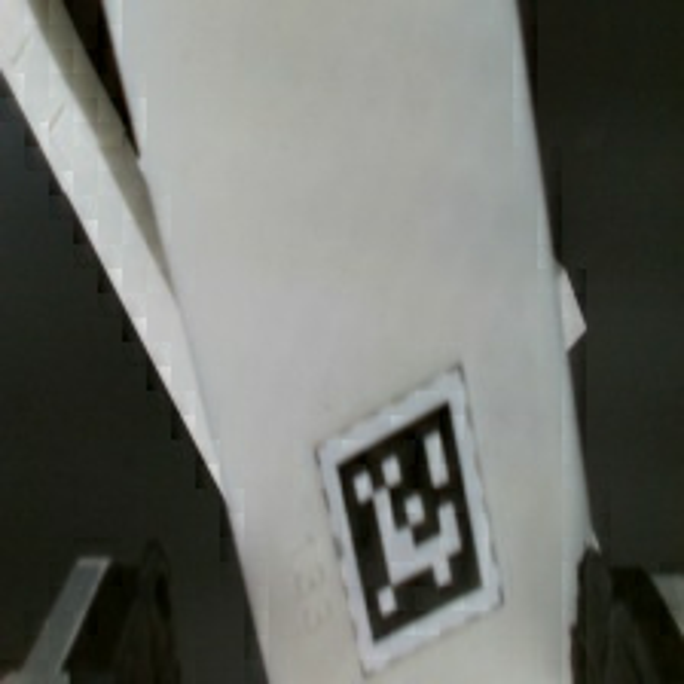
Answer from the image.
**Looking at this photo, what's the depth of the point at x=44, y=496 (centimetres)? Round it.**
approx. 27 centimetres

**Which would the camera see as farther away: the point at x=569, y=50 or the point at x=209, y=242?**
the point at x=569, y=50

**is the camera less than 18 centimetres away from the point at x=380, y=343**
yes

